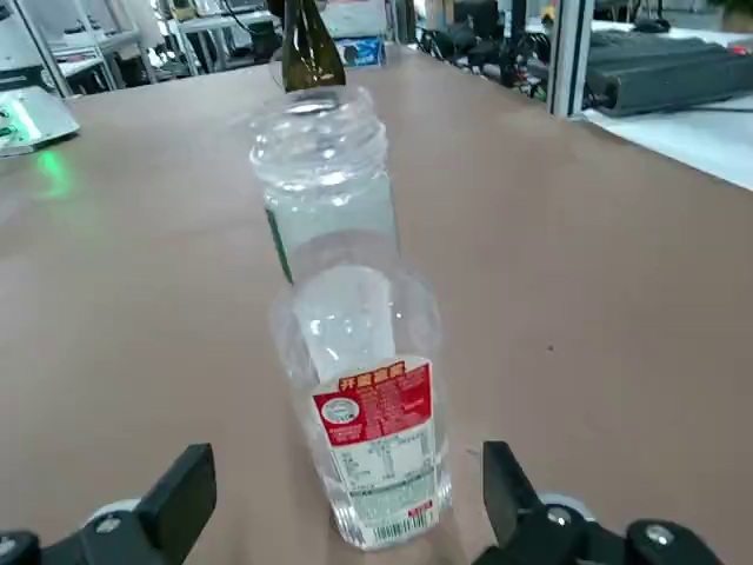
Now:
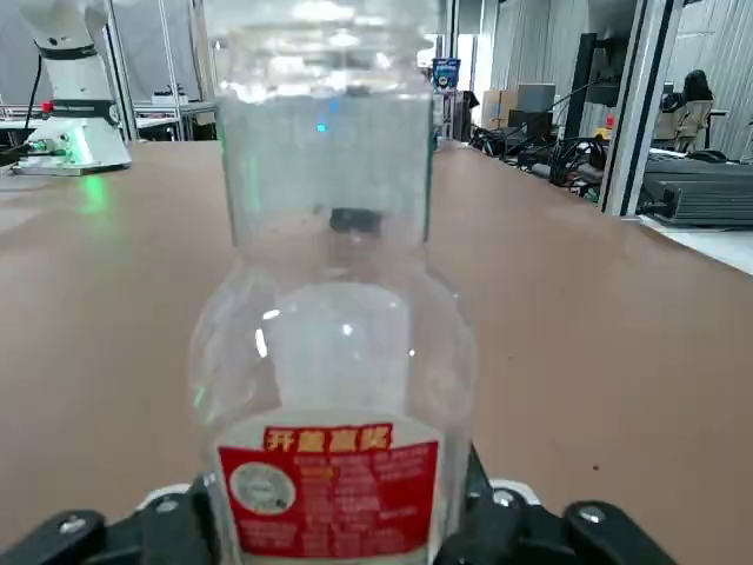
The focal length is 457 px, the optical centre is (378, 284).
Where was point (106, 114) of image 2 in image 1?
[40, 81]
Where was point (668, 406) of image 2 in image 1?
[603, 291]
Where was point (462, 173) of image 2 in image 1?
[413, 83]
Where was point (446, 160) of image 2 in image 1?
[396, 70]
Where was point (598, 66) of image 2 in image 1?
out of view
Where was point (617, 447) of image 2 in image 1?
[564, 329]
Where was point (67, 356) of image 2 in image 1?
[117, 335]
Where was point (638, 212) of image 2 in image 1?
[583, 108]
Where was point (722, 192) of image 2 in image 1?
[658, 76]
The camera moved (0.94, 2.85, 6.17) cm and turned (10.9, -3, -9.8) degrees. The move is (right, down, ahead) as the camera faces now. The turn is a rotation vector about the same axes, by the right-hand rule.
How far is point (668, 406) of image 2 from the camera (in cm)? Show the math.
In image 1: (603, 291)
Lens distortion: small
With the camera's turn undone = (603, 291) rotated by (-10.9, 3, 9.8) degrees = (628, 423)
Disparity in x = 628 − 668 = -40 px
Pixels from centre = 628 − 378 = 250 px
Depth = (focal length × move right − pixels from centre × move ahead) / disparity = (457 × 0.94 − 250 × 6.17) / (-40) = (429.58 − 1542.5) / (-40) = -1112.92 / (-40) = 27.8 cm
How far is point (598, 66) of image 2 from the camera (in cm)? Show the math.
In image 1: out of view, so can't triangulate
Depth ≈ 127.9 cm
